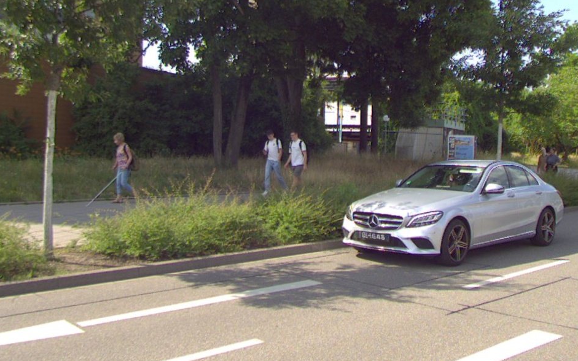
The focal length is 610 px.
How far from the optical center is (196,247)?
8585 mm

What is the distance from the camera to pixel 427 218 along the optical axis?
8353mm

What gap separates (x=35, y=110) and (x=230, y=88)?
10790 millimetres

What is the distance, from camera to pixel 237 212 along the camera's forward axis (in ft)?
30.8

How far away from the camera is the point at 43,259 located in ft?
23.8

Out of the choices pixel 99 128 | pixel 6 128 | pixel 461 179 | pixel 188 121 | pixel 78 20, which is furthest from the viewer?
pixel 188 121

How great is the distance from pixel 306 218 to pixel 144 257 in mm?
2817

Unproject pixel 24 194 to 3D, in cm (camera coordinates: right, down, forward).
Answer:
(-570, 28, 1327)

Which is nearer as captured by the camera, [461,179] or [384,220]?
[384,220]

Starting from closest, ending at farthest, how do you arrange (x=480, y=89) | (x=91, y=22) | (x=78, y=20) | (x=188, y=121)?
(x=78, y=20), (x=91, y=22), (x=480, y=89), (x=188, y=121)

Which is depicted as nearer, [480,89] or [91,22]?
[91,22]

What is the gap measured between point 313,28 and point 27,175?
9956mm

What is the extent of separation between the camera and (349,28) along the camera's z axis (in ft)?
58.9

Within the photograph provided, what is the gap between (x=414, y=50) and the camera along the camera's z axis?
23.6 meters

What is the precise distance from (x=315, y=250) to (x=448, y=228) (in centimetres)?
221

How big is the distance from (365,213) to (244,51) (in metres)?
9.10

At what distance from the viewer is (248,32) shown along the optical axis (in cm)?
1656

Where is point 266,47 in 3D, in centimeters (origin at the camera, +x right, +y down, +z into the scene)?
(-65, -366, 1729)

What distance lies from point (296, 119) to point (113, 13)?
19.2 metres

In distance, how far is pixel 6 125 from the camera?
23164mm

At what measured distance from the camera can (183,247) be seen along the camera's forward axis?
8.41 m

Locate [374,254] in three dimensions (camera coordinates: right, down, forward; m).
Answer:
(1.30, 1.07, 9.22)

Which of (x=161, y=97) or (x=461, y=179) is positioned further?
(x=161, y=97)
